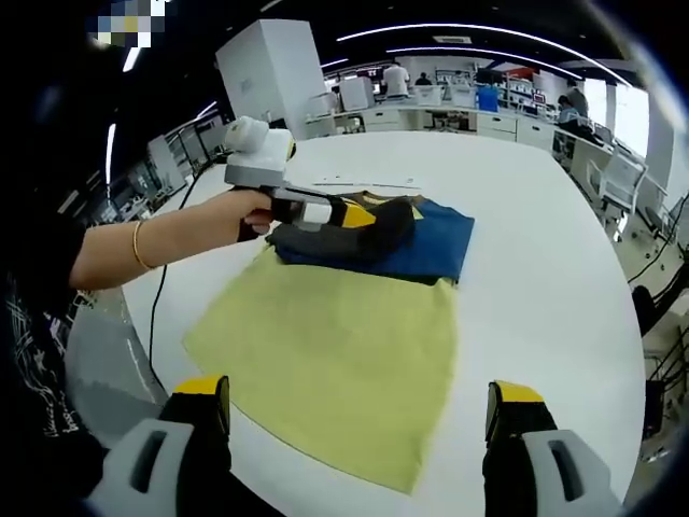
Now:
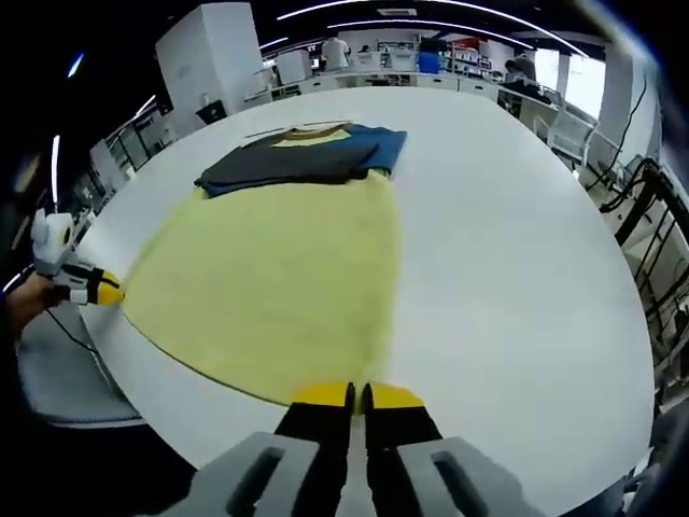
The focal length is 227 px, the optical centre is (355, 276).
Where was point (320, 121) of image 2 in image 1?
[389, 182]
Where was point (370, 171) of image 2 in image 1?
[440, 280]
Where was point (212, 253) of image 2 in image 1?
[290, 337]
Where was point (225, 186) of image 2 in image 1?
[297, 255]
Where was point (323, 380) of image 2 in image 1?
[379, 465]
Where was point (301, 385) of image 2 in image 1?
[363, 465]
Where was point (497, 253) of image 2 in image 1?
[527, 380]
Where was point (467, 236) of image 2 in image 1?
[508, 363]
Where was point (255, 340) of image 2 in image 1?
[331, 429]
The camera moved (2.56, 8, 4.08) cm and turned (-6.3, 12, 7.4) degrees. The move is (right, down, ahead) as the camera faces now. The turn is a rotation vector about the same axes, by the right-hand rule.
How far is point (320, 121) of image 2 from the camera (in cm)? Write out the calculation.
In image 1: (389, 182)
Lens distortion: too large to triangulate
Estimated depth ~ 41.6 cm
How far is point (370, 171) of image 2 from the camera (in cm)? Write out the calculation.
In image 1: (440, 280)
Lens distortion: too large to triangulate
Estimated depth ~ 22.9 cm
